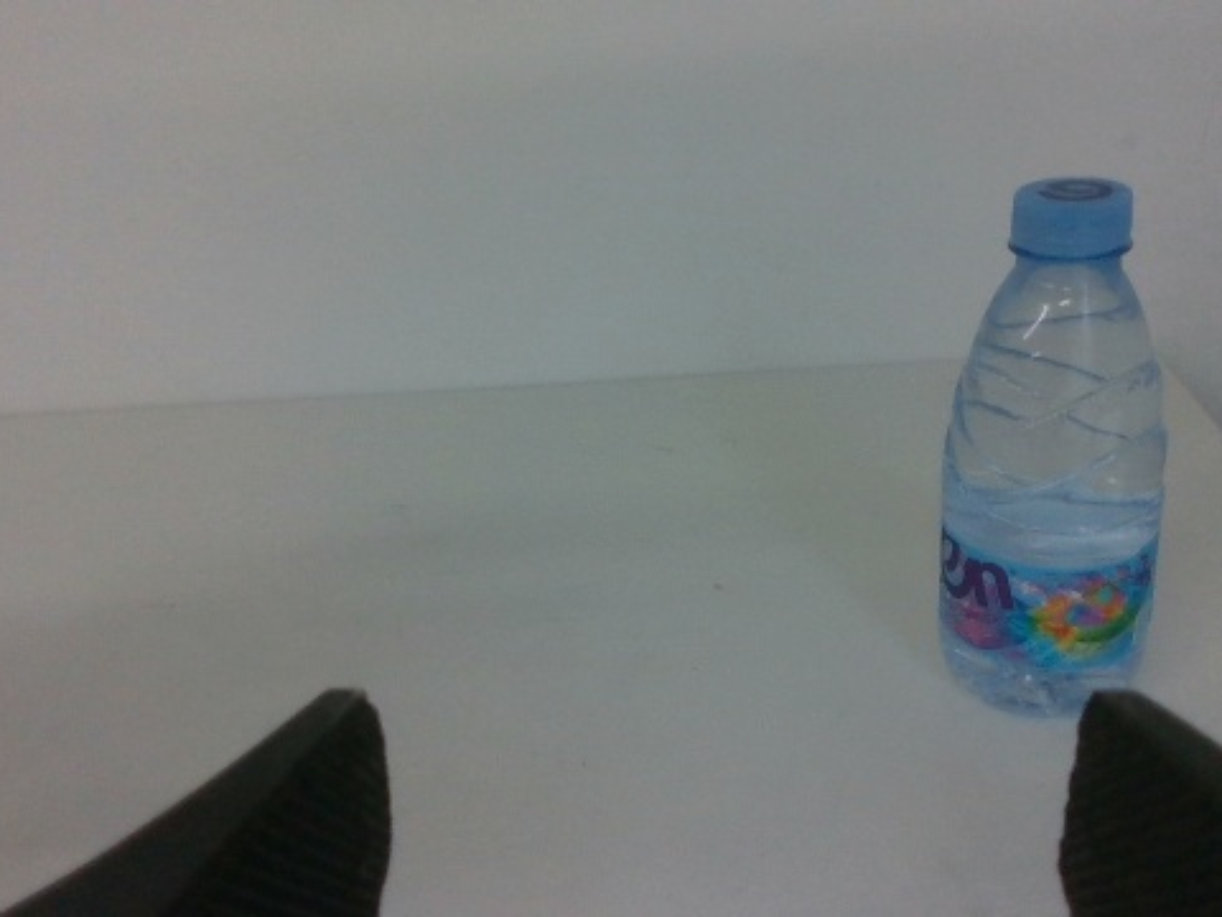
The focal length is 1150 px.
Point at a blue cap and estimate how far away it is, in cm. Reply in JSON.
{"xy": [1073, 212], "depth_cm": 31.2}
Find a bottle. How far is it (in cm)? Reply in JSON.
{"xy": [1057, 436], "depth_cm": 33.5}
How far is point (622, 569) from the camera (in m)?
0.483
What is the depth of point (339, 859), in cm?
10.4
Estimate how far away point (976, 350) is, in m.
0.350
